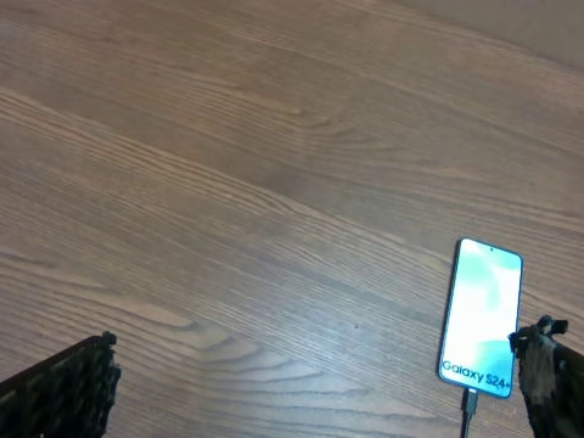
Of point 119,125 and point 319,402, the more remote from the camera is point 119,125.
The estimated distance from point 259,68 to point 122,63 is 17.1 cm.
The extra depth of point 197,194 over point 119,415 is 8.7 cm.
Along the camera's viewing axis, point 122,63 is 49.7 cm out.
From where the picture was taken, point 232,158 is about 46.0 cm away.
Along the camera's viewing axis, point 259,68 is 51.5 cm out.
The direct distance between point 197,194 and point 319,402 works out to 24.8 cm.
